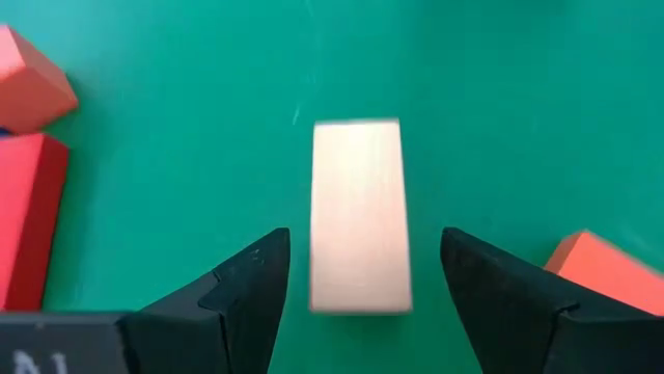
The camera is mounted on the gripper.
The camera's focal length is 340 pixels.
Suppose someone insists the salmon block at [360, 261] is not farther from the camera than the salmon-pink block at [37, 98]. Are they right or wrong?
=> right
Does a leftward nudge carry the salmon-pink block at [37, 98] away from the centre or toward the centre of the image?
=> away from the centre
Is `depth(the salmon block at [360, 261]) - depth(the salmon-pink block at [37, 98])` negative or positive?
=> negative
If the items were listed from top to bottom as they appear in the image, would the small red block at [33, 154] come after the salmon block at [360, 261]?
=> no
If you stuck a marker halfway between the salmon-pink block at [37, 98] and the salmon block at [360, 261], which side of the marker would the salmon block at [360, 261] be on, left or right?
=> right
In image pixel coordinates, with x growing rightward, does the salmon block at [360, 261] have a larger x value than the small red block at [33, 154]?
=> yes
